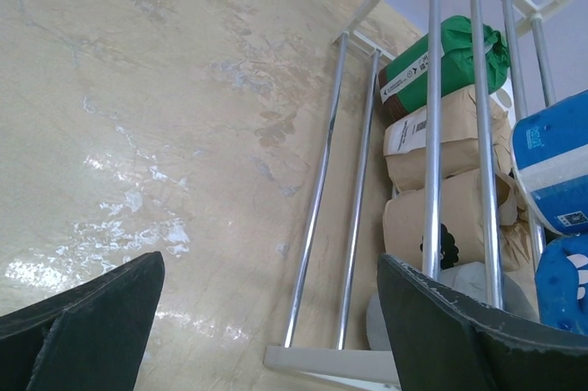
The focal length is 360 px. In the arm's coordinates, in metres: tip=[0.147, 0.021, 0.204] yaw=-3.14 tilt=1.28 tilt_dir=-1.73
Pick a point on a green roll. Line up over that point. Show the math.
Green roll: at (403, 74)
Spot straight below the gripper: (169, 308)
Error right in the image ≈ 0.238 m
Error up in the image ≈ 0.295 m
Image right, in the arm's axes = (cos(yaw), sin(yaw)) = (cos(-3.14), sin(-3.14)) = (-1.000, -0.002)
Image up, in the arm's axes = (-sin(yaw), cos(yaw)) = (0.002, -1.000)
Move = error right × image right + error up × image up = 0.238 × (-1.000, -0.002) + 0.295 × (0.002, -1.000) = (-0.237, -0.295) m
Target = tip + move = (0.147, 0.021) + (-0.237, -0.295) = (-0.090, -0.274) m
Length of the move = √((-0.237)² + (-0.295)²) = 0.378 m
Already lined up (within 0.02 m)? 0.378 ≥ 0.02, so no
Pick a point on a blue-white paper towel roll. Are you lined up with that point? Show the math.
Blue-white paper towel roll: at (573, 142)
Spot straight below the gripper: (169, 308)
Error right in the image ≈ 0.212 m
Error up in the image ≈ 0.100 m
Image right, in the arm's axes = (cos(yaw), sin(yaw)) = (cos(-3.14), sin(-3.14)) = (-1.000, -0.002)
Image up, in the arm's axes = (-sin(yaw), cos(yaw)) = (0.002, -1.000)
Move = error right × image right + error up × image up = 0.212 × (-1.000, -0.002) + 0.100 × (0.002, -1.000) = (-0.212, -0.100) m
Target = tip + move = (0.147, 0.021) + (-0.212, -0.100) = (-0.065, -0.079) m
Length of the move = √((-0.212)² + (-0.100)²) = 0.234 m
Lined up (within 0.02 m)? 0.234 ≥ 0.02, so no
